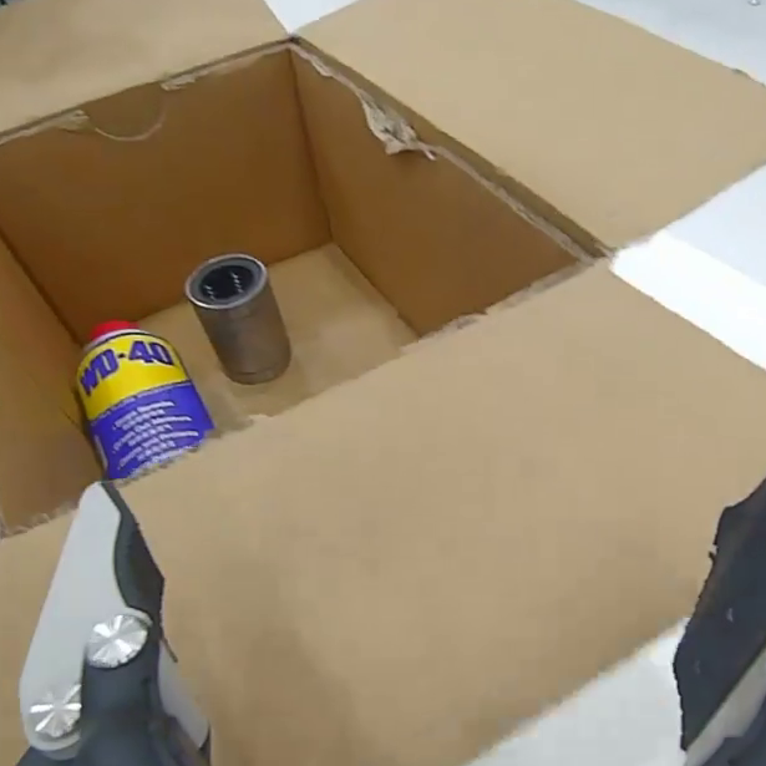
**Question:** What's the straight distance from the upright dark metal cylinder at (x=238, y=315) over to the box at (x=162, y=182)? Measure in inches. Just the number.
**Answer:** 5.0

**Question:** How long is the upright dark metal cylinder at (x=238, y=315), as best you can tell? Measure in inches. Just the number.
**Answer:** 3.4

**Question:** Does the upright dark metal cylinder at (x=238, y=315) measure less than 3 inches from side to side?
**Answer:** Yes.

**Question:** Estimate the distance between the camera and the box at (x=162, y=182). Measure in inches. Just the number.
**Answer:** 15.9

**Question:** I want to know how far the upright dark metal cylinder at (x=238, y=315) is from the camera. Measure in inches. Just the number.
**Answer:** 14.5

